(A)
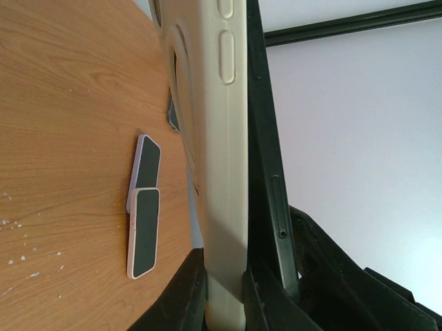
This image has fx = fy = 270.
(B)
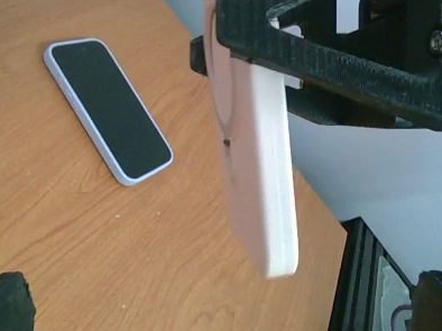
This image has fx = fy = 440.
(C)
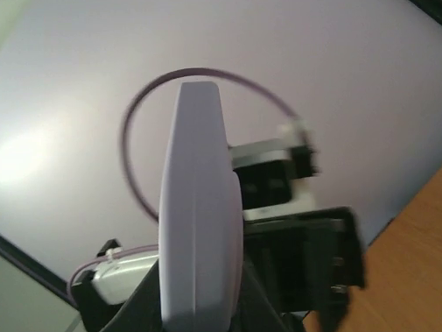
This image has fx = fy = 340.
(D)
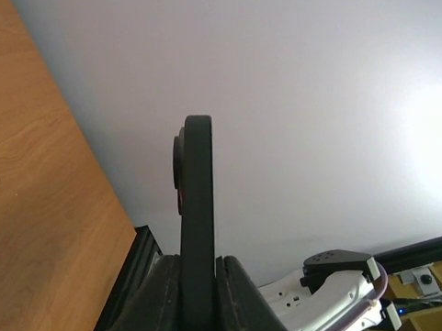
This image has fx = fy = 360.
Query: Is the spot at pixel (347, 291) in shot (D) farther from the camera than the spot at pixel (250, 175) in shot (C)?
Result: Yes.
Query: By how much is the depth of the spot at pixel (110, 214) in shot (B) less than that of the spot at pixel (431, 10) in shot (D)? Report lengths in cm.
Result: 31.9
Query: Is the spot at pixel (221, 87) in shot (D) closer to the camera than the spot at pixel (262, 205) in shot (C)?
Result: No.
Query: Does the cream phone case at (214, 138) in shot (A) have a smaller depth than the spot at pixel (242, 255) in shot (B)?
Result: Yes.
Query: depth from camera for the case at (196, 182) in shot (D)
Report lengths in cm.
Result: 9.1
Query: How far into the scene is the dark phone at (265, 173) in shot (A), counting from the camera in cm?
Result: 7.7
